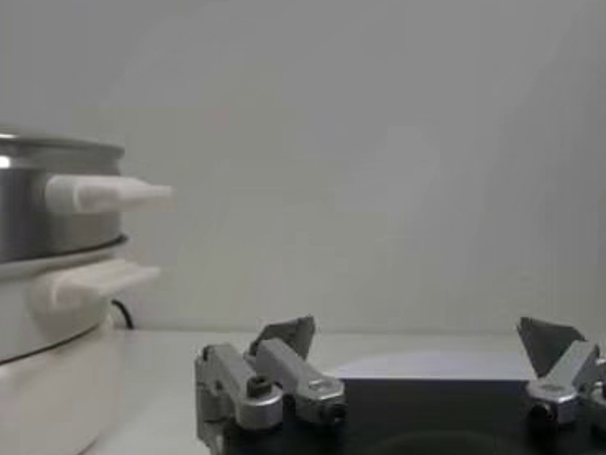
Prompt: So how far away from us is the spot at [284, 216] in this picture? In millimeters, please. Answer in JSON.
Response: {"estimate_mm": 713}

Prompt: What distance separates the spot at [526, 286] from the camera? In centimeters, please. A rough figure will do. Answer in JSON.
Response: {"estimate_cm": 68}

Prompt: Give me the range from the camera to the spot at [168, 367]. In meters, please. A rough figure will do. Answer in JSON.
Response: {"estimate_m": 0.61}

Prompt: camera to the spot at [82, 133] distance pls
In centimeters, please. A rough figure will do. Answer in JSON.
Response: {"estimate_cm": 74}

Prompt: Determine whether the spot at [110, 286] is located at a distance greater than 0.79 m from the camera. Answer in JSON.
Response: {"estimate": false}

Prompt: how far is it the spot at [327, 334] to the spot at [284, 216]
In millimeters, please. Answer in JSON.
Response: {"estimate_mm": 163}

